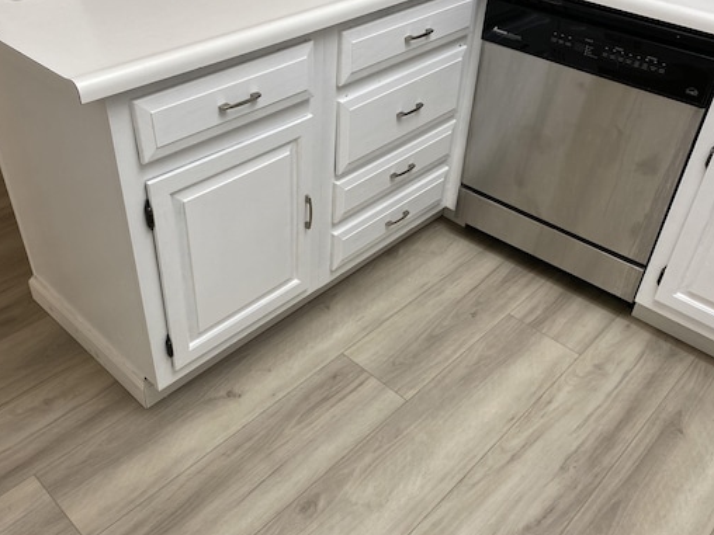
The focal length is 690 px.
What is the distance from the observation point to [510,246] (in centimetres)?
225

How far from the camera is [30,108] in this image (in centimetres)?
136

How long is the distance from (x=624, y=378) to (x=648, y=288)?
0.26 meters

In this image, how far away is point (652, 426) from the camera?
5.61 ft

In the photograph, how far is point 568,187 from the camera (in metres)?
1.91

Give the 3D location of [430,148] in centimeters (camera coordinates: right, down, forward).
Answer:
(21, -34, 197)

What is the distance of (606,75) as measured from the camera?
5.53 ft

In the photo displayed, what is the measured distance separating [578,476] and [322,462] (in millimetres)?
580

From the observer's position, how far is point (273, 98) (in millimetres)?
1361

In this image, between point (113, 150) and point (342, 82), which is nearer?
point (113, 150)

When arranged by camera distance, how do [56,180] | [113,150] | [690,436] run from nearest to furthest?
[113,150], [56,180], [690,436]

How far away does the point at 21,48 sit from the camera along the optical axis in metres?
1.10

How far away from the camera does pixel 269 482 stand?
153 centimetres

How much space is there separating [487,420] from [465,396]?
0.27 feet

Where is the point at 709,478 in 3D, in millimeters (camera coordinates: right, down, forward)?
(796, 477, 1599)

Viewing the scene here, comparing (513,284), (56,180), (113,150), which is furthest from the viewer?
(513,284)

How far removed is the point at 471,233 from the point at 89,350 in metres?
1.25

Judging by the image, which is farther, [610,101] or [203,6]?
[610,101]

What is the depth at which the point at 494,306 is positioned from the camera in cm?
203

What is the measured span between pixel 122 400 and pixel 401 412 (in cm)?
69

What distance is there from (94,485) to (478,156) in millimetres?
1374

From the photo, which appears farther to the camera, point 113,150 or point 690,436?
point 690,436

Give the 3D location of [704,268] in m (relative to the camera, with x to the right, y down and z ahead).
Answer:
(0.87, 0.00, 1.75)
